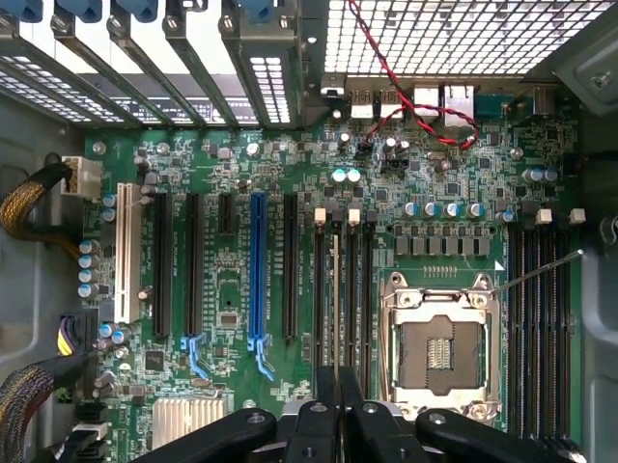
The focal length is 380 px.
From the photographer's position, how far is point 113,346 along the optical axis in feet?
0.80

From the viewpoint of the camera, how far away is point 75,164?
22.2 cm

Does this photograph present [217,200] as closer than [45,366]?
No

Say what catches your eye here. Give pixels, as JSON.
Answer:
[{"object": "ram", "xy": [334, 300]}]

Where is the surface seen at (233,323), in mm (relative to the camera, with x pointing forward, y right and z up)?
(243, -48, -56)

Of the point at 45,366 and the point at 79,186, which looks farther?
the point at 79,186

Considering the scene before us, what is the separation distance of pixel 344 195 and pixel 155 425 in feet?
0.62

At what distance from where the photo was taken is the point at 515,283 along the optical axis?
217 millimetres

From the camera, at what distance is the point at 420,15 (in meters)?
0.15

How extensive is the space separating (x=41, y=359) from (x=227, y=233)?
129 millimetres

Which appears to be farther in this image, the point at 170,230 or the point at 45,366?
the point at 170,230

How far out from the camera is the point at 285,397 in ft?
0.79

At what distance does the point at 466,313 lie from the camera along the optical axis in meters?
0.24

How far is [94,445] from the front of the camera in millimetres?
236

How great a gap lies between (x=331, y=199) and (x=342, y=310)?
71 millimetres

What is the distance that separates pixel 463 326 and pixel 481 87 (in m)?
0.15

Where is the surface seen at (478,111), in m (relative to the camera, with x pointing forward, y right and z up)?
(0.238, 0.107, 0.079)

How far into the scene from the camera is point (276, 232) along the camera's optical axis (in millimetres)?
245
